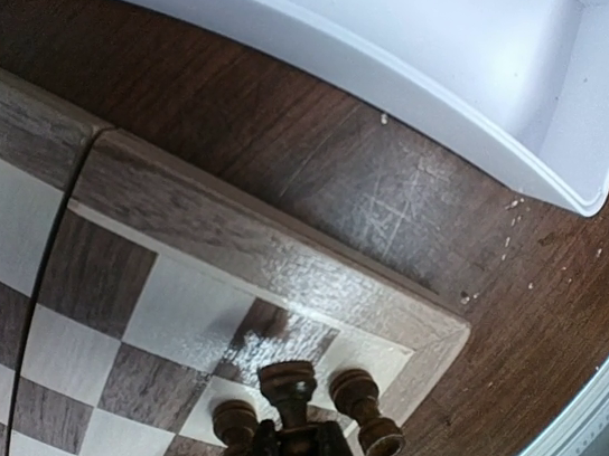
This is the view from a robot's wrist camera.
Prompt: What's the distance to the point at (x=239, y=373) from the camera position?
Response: 11.1 cm

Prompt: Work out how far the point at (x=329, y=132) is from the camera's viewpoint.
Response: 12.2 cm

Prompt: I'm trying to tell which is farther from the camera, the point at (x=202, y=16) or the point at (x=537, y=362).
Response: the point at (x=537, y=362)

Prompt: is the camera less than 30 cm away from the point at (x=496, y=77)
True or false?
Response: true

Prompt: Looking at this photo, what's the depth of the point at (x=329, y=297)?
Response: 11.1 cm

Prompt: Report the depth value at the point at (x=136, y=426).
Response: 10.8 cm

